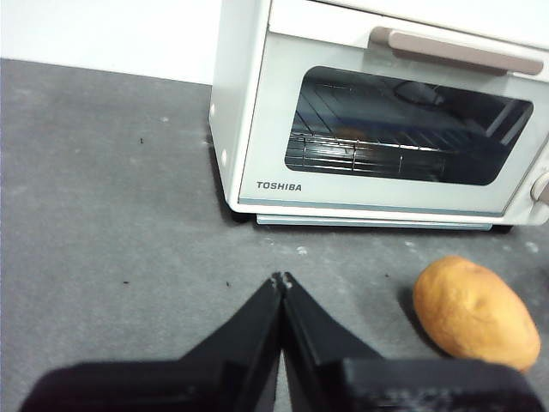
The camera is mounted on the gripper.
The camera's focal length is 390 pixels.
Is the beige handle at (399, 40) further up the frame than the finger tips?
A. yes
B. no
A.
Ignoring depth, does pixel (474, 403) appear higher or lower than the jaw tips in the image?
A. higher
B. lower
B.
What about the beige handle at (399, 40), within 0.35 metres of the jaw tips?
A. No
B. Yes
B.
